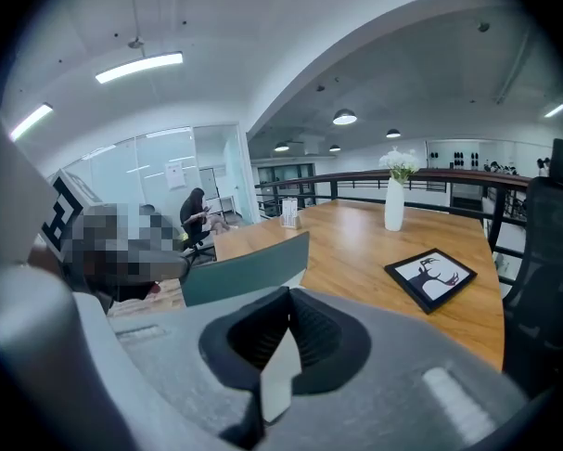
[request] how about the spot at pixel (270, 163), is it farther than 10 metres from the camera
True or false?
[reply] False.
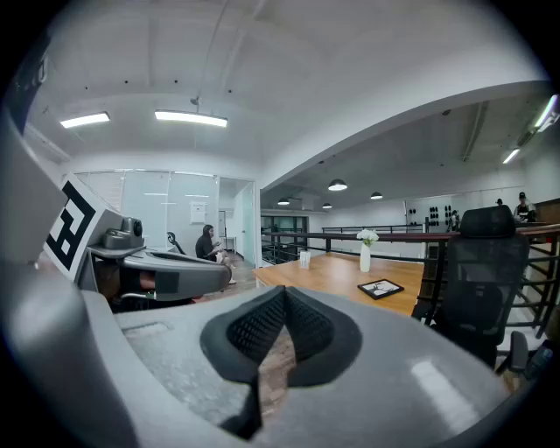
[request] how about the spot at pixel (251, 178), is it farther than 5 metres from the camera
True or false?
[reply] False.
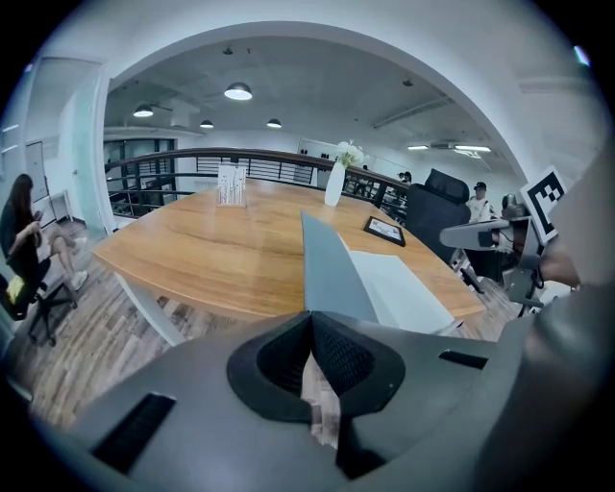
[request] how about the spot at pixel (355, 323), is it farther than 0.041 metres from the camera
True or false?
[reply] True.
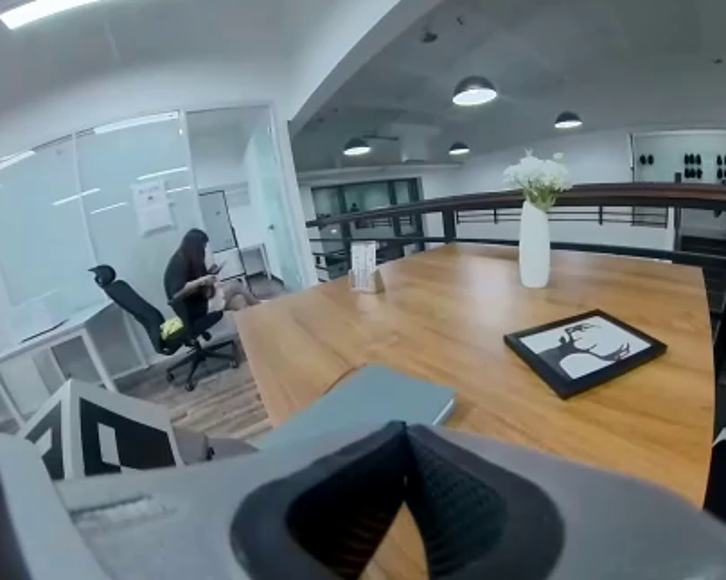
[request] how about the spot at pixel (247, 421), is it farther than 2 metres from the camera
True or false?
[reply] False.
